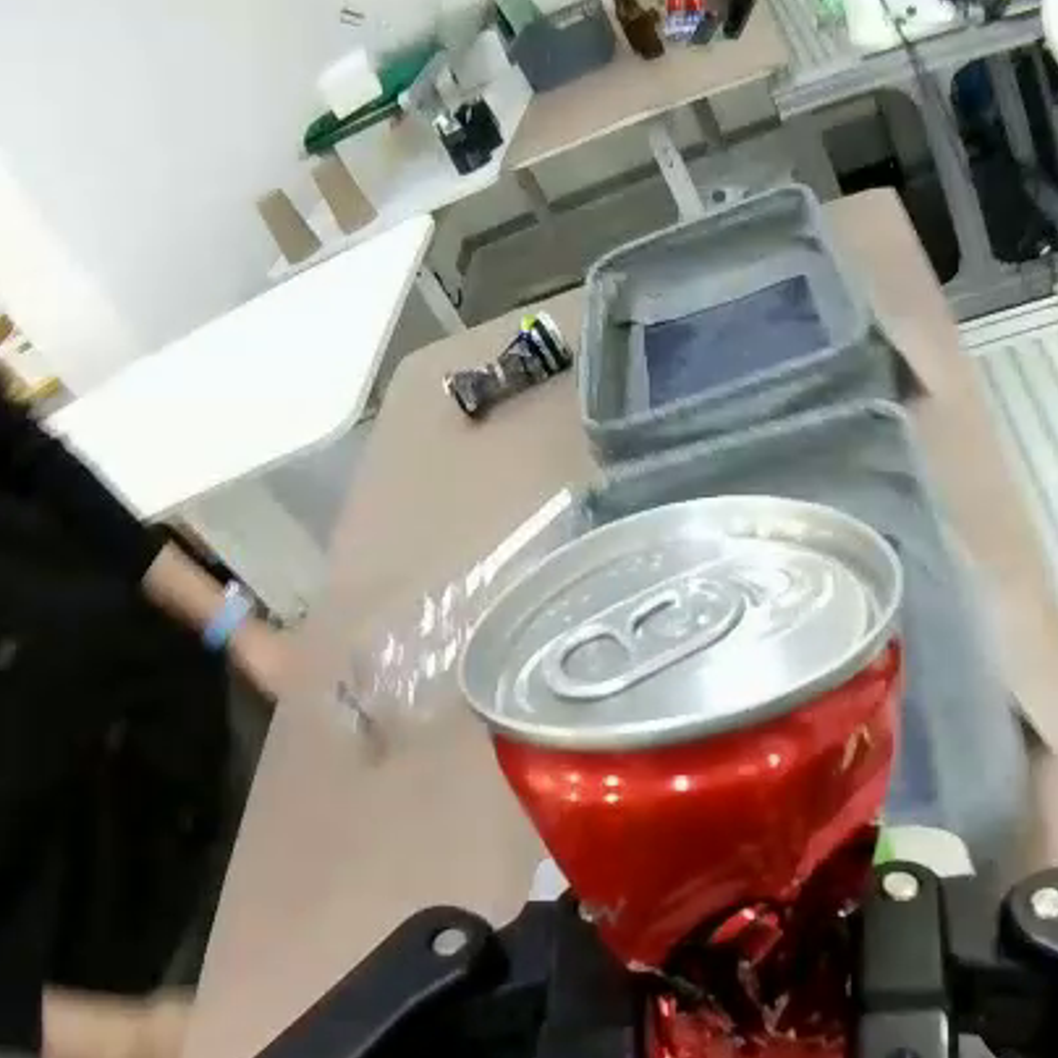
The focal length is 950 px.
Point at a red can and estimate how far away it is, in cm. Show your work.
Location: (682, 687)
Edges: (521, 800), (897, 615)
Size in pixels = sqrt((897 - 521)^2 + (800 - 615)^2) = 419 px
Real size ≈ 4.3 cm
Depth = focal length * real size / size in pixels = 950 * 4.3 / 419 = 9.7 cm
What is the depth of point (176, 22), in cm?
214.6
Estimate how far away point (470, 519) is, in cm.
80.7
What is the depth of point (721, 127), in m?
2.175
